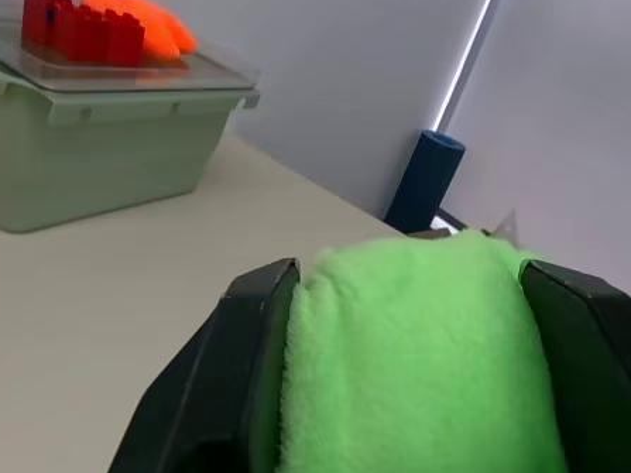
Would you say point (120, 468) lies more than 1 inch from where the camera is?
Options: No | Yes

Yes

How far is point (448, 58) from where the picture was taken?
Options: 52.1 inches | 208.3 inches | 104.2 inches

52.1 inches

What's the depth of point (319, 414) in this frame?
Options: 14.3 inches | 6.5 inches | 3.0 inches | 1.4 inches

3.0 inches

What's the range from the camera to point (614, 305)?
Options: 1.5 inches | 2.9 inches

2.9 inches

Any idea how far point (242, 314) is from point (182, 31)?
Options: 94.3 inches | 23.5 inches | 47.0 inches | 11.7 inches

23.5 inches

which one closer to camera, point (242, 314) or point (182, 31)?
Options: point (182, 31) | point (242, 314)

point (242, 314)

